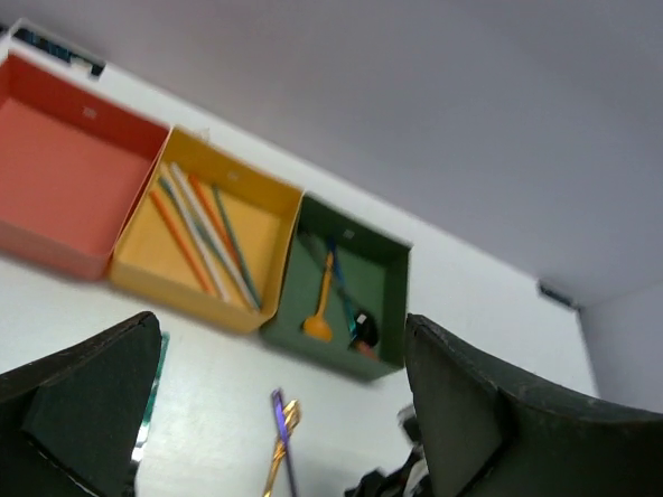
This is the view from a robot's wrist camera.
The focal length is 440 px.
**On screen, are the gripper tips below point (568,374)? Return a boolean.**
false

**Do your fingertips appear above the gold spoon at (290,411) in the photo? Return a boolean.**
true

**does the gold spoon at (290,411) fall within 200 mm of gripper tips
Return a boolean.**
false

